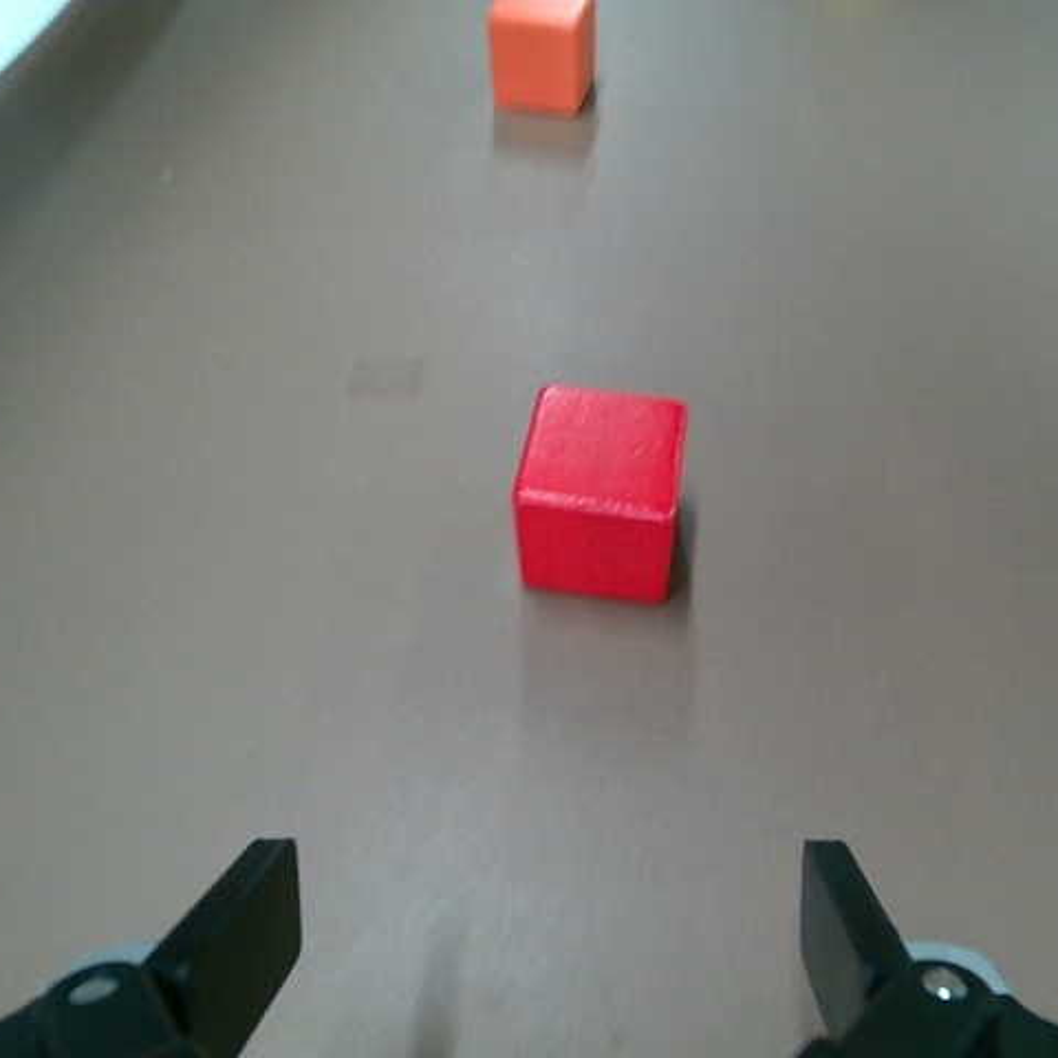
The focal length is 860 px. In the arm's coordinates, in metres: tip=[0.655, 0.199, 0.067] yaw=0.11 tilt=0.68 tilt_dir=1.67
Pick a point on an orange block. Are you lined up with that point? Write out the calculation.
Orange block: at (543, 38)
Spot straight below the gripper: (569, 928)
Gap right in the image ≈ -0.016 m
Gap up in the image ≈ 0.431 m
Image right, in the arm's axes = (cos(yaw), sin(yaw)) = (cos(0.11), sin(0.11)) = (0.994, 0.110)
Image up, in the arm's axes = (-sin(yaw), cos(yaw)) = (-0.110, 0.994)
Move = gap right × image right + gap up × image up = -0.016 × (0.994, 0.110) + 0.431 × (-0.110, 0.994) = (-0.063, 0.427) m
New position = tip + move = (0.655, 0.199) + (-0.063, 0.427) = (0.592, 0.626) m
Distance to move = √((-0.063)² + 0.427²) = 0.432 m
Lined up (within 0.02 m)? 0.432 ≥ 0.02, so no
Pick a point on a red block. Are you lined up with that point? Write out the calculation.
Red block: at (602, 457)
Spot straight below the gripper: (569, 928)
Gap right in the image ≈ 0.012 m
Gap up in the image ≈ 0.127 m
Image right, in the arm's axes = (cos(yaw), sin(yaw)) = (cos(0.11), sin(0.11)) = (0.994, 0.110)
Image up, in the arm's axes = (-sin(yaw), cos(yaw)) = (-0.110, 0.994)
Move = gap right × image right + gap up × image up = 0.012 × (0.994, 0.110) + 0.127 × (-0.110, 0.994) = (-0.002, 0.128) m
New position = tip + move = (0.655, 0.199) + (-0.002, 0.128) = (0.653, 0.327) m
Distance to move = √((-0.002)² + 0.128²) = 0.128 m
Lined up (within 0.02 m)? 0.128 ≥ 0.02, so no
